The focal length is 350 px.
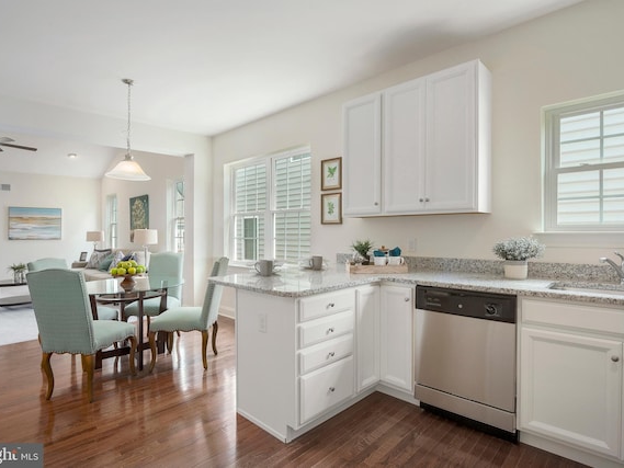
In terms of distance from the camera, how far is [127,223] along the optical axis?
327 inches

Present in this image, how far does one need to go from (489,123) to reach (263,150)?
2862 millimetres

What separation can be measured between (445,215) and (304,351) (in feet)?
5.44

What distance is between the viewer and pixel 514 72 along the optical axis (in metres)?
2.59

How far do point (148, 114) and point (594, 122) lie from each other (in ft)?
15.0

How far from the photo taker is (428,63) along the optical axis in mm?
3063

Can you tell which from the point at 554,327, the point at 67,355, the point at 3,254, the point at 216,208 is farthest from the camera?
the point at 3,254

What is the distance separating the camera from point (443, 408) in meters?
2.34

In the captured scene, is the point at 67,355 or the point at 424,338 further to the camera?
the point at 67,355

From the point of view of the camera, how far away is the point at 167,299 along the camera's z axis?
3.79m

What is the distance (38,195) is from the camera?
8665mm

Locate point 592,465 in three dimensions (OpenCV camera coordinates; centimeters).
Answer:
(151, 124, 188)

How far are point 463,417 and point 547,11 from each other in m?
2.80

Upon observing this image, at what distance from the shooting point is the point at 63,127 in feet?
13.9

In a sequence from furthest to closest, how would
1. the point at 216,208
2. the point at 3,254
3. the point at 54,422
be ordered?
the point at 3,254 → the point at 216,208 → the point at 54,422

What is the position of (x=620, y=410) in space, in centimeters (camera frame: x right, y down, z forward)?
(153, 88, 173)

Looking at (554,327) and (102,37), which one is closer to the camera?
(554,327)

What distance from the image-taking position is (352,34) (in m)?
2.72

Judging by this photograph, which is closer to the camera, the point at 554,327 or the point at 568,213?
the point at 554,327

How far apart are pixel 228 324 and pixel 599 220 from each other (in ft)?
13.7

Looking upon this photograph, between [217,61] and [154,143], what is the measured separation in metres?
2.23

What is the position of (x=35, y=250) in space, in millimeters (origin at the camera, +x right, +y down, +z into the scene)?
(-6626, 395, 8619)

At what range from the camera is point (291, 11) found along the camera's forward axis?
245 cm
